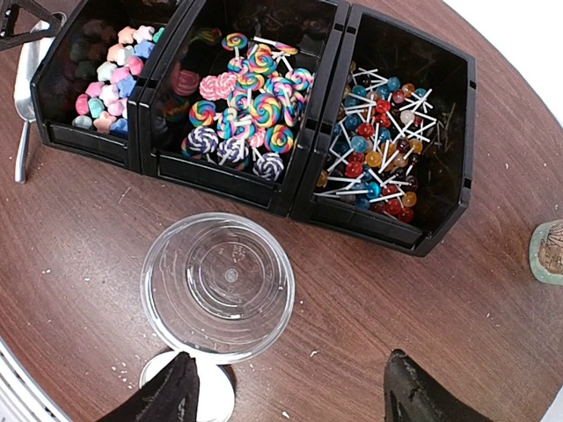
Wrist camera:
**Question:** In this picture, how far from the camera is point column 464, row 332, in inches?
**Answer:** 10.0 in.

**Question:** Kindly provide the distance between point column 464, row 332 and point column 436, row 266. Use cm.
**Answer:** 8.4 cm.

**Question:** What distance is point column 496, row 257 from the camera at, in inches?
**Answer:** 10.6 in.

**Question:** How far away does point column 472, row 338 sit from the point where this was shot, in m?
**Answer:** 0.255 m.

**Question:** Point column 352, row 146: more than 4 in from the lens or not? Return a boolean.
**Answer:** True

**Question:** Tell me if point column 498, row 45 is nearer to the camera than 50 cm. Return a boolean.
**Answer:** True

